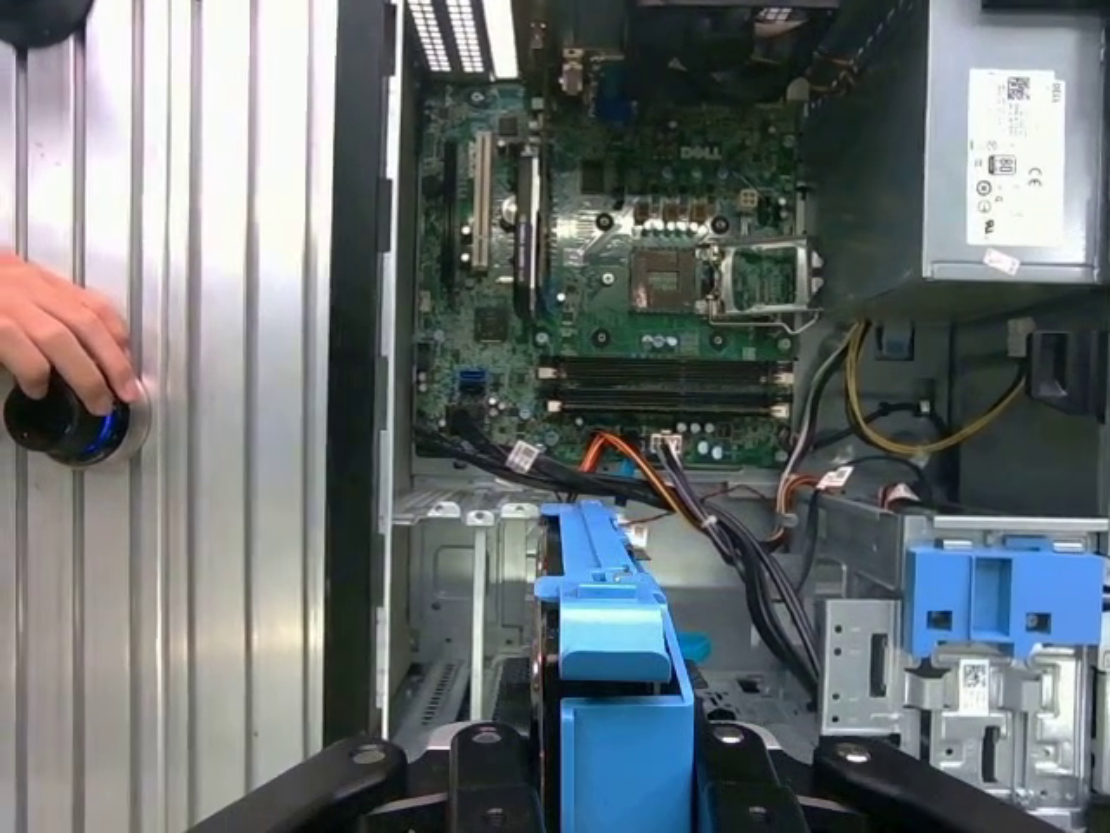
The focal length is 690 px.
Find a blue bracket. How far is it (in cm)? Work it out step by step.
Position in the image: (1018, 597)
Endpoints: (1003, 646), (1004, 540)
Apparent size = √((1004 - 1003)² + (646 - 540)²) = 106 px
Actual size ≈ 4.5 cm
Depth = focal length · actual size / apparent size = 690 · 4.5 / 106 = 29.3 cm
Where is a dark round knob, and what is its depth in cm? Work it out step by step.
Position in the image: (56, 426)
Endpoints: (50, 455), (76, 395)
Apparent size = √((76 - 50)² + (455 - 395)²) = 65 px
Actual size ≈ 4.1 cm
Depth = focal length · actual size / apparent size = 690 · 4.1 / 65 = 43.5 cm
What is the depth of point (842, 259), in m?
0.391
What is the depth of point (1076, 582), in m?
0.289
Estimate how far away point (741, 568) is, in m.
0.378
